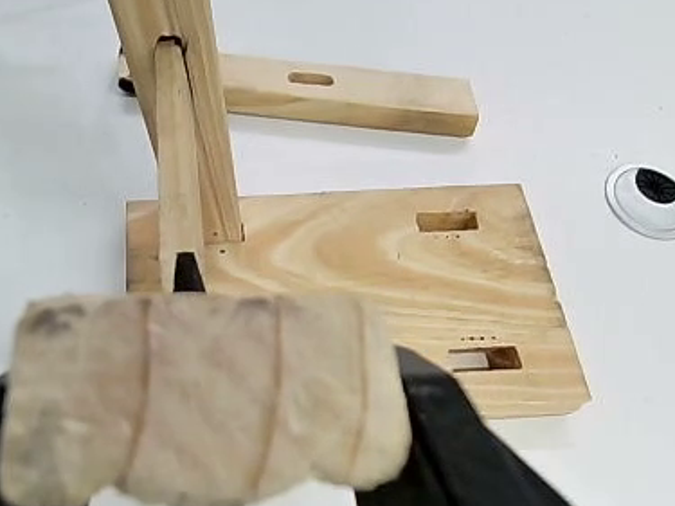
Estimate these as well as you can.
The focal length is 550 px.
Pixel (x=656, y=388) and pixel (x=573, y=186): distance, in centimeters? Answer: 13.1 centimeters
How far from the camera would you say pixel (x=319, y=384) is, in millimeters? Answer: 63 millimeters
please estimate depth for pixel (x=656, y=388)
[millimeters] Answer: 331 millimeters
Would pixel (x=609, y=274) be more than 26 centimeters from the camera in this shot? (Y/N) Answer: Y
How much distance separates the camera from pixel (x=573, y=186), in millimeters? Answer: 389 millimeters
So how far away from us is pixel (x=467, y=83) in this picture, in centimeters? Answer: 40.1 centimeters
